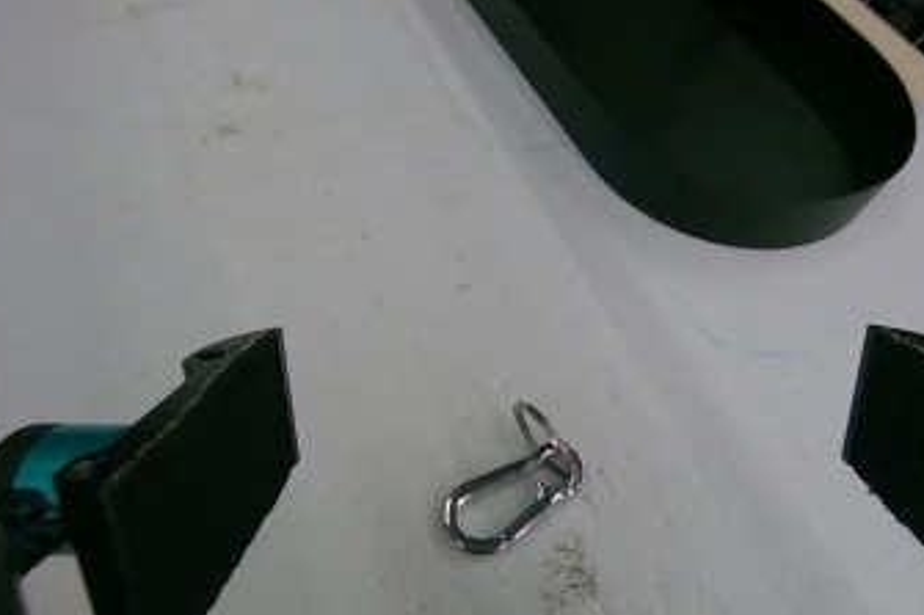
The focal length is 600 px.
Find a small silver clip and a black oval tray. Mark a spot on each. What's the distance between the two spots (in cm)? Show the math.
Small silver clip: at (555, 459), depth ≈ 19.3 cm
Black oval tray: at (729, 106), depth ≈ 29.9 cm
Offset in the image plane ≈ 18.1 cm
Depth offset = 29.9 - 19.3 = 10.6 cm
Straight-line distance = √(offset in the image plane² + depth offset²) = √(18.1² + 10.6²) = 21.0 cm
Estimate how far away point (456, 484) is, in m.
0.191
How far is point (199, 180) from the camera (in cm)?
24.2
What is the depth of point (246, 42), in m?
0.286
